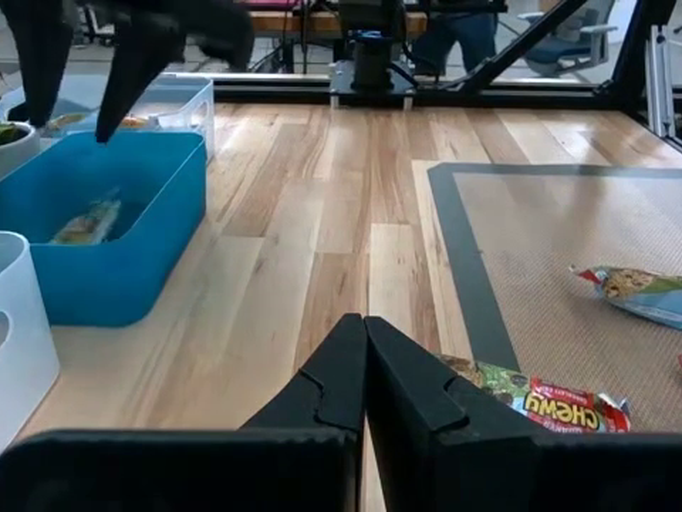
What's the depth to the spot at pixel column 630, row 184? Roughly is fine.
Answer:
approx. 49 cm
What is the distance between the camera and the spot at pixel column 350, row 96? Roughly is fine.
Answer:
approx. 70 cm
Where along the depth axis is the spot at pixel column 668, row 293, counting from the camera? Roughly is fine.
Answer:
approx. 30 cm
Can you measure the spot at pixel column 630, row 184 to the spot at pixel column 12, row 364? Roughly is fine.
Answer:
approx. 55 cm
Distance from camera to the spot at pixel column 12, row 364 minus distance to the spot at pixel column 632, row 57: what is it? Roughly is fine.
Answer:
approx. -46 cm
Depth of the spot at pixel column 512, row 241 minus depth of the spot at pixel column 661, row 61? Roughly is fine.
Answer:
approx. -25 cm
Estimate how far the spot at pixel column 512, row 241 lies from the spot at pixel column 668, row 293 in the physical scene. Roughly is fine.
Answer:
approx. 12 cm
